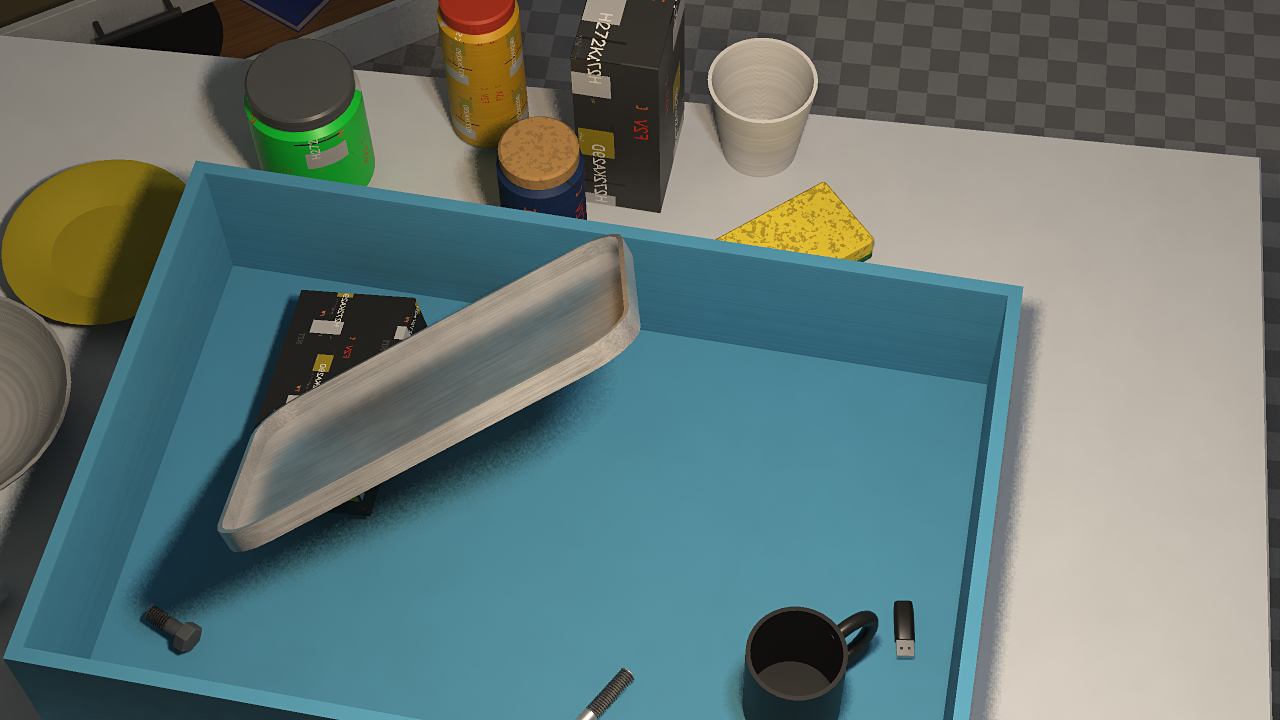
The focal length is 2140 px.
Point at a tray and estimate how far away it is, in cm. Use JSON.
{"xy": [434, 390], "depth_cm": 140.8}
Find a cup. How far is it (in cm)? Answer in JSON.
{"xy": [761, 94], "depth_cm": 169.7}
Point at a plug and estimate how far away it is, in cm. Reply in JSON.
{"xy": [904, 629], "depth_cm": 146.8}
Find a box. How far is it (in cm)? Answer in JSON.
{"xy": [628, 98], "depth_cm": 156.0}
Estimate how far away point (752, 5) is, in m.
2.89
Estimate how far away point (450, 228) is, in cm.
154.8
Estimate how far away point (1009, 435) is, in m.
1.56
